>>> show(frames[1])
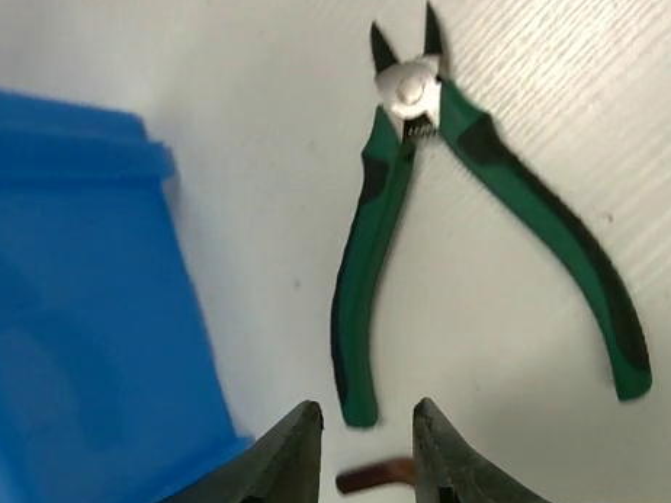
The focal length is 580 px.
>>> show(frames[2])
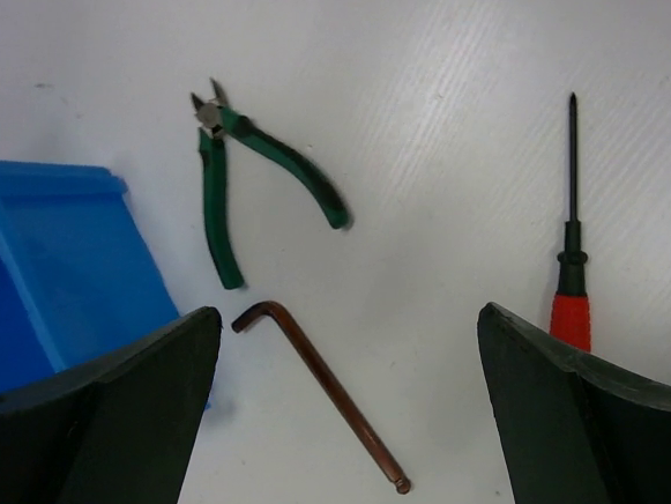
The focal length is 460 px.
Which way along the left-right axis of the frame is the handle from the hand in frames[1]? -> Right.
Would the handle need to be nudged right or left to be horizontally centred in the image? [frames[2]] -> Right.
